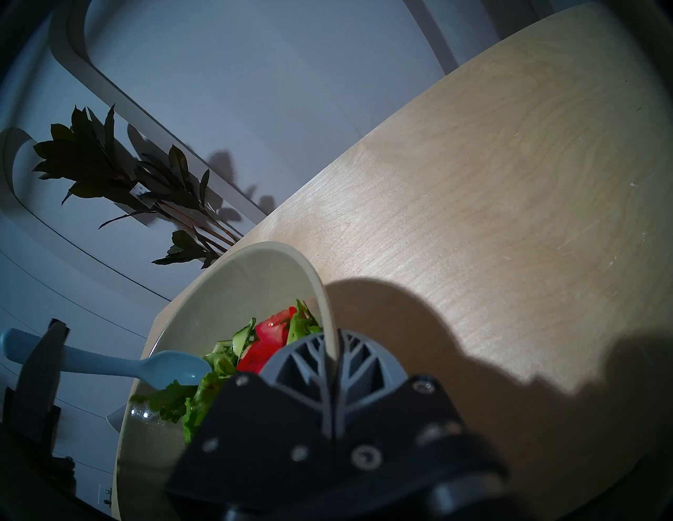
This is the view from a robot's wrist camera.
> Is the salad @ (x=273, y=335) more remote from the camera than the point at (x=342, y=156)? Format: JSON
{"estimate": false}
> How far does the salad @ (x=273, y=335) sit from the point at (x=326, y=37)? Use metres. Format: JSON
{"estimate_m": 1.385}
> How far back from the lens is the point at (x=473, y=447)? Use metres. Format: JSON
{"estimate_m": 0.049}
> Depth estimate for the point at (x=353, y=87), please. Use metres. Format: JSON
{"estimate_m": 1.182}
